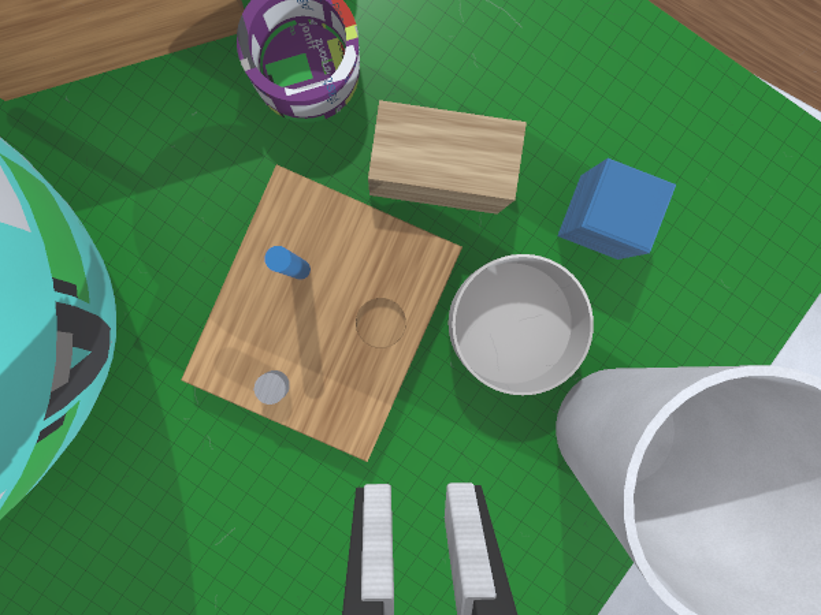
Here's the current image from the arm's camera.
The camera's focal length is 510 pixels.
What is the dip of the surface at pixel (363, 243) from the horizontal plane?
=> about 0°
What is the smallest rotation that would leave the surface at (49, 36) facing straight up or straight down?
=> about 90°
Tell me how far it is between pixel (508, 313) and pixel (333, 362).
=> about 83 mm
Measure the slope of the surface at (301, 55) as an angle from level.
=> about 0°
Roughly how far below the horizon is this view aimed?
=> about 86°
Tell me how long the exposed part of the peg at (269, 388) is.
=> about 10 mm
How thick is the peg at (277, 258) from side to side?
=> about 9 mm
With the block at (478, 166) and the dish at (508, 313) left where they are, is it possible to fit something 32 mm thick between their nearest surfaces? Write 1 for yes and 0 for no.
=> 0
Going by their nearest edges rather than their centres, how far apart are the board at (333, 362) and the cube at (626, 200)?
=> about 47 mm
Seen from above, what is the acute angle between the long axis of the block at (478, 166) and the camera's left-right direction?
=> about 8°
